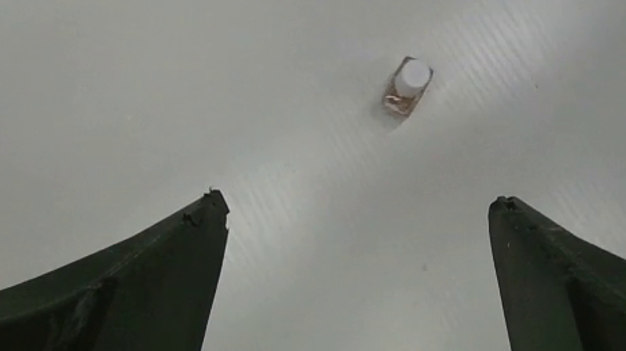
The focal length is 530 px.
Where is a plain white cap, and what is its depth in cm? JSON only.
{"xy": [414, 75], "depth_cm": 32.9}
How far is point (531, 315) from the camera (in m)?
0.113
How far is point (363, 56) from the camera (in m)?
0.354
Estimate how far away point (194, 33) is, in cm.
34.8
